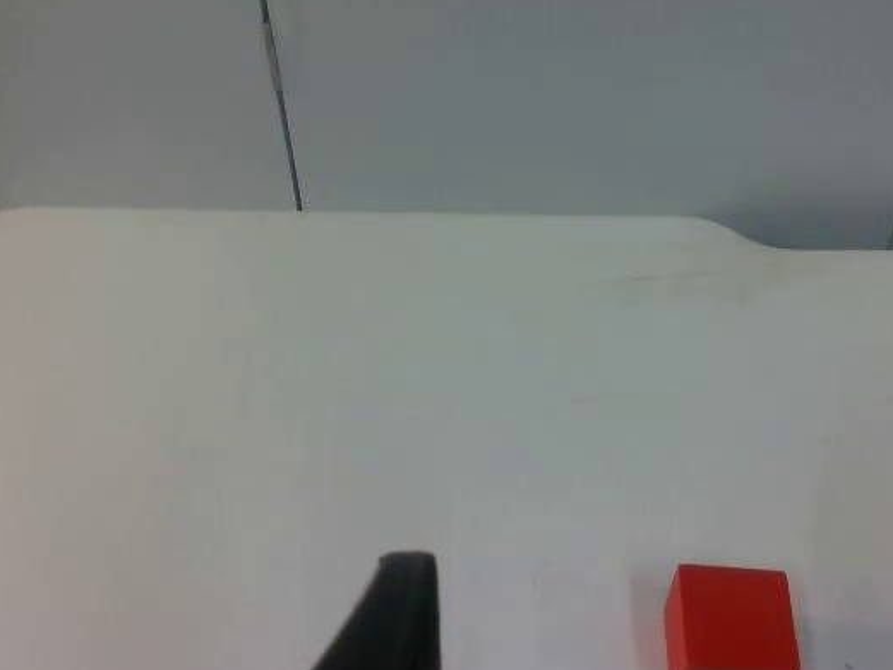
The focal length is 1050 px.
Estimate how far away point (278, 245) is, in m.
0.69
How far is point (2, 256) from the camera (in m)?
0.68
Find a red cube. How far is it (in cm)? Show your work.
Pixel: (734, 634)
Edges: (665, 636), (796, 636)
Size in the image = 796 − 665 = 131 px
Physical size ≈ 5.9 cm
Distance = focal length × physical size ÷ size in the image = 1050 × 5.9 ÷ 131 = 47.3 cm
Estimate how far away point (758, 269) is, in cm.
68.2
